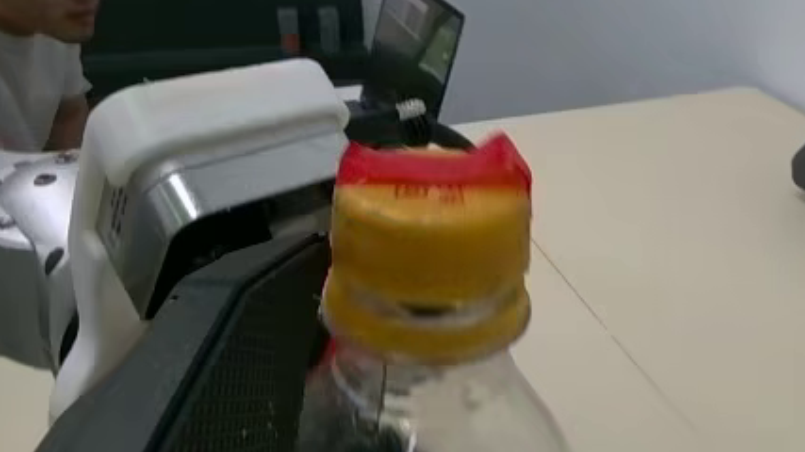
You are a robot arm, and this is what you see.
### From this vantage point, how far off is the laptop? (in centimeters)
Roughly 92.5 centimeters.

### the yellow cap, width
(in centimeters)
Roughly 2.6 centimeters.

